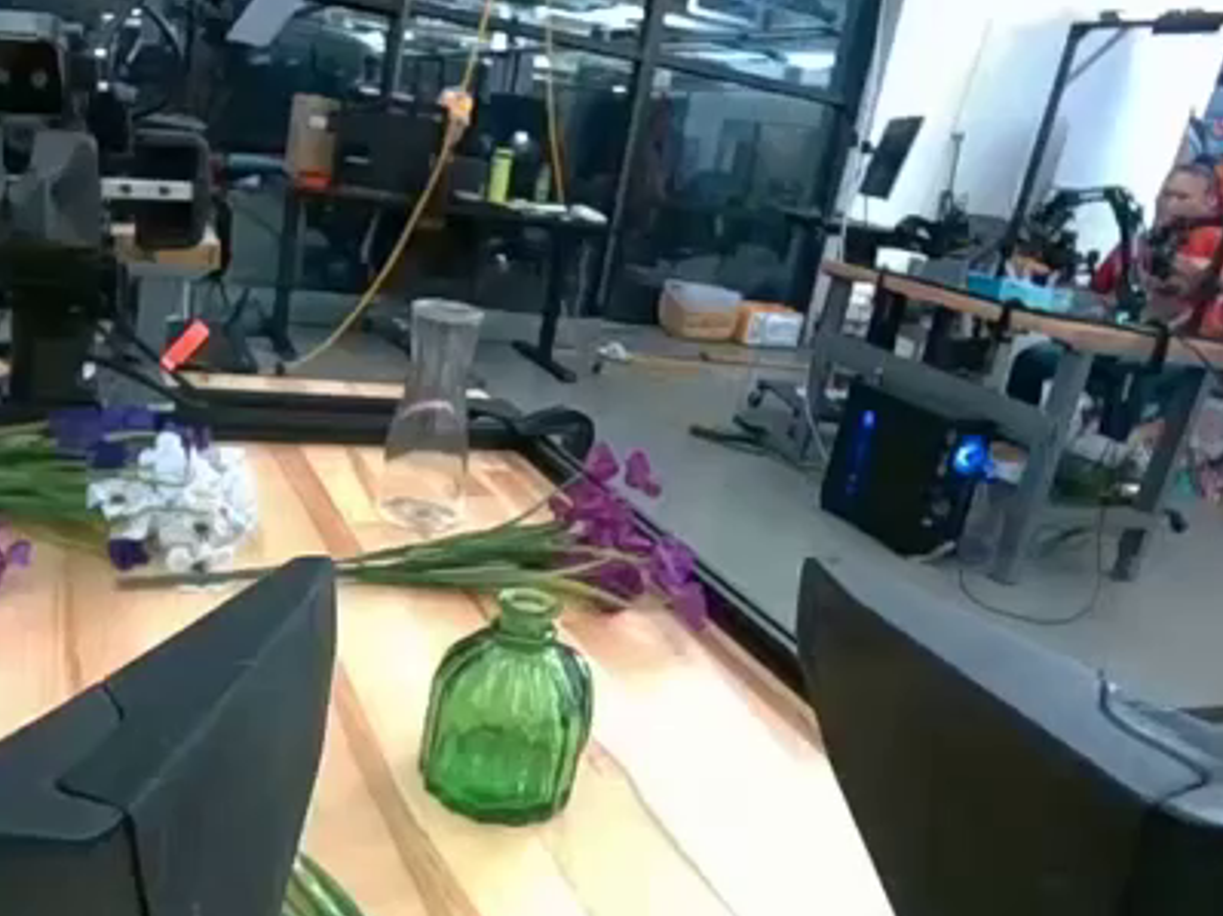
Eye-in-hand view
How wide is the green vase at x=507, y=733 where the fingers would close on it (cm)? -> Roughly 6.3 centimeters.
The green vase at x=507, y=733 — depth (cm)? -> That's 37.6 centimeters.
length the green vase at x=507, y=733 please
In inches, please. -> That's around 3.5 inches.
